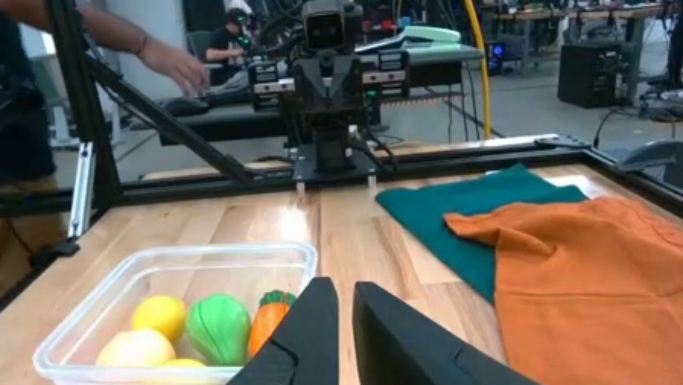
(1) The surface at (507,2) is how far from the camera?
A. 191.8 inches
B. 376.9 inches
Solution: A
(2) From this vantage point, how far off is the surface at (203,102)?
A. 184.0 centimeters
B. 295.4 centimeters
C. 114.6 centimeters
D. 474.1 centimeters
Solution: C
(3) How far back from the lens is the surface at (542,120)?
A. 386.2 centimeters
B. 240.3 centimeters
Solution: A
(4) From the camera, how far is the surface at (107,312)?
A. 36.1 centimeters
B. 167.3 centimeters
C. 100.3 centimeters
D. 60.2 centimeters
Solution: A
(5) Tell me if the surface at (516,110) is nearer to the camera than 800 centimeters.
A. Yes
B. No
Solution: A
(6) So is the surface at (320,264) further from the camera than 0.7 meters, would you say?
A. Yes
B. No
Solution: B
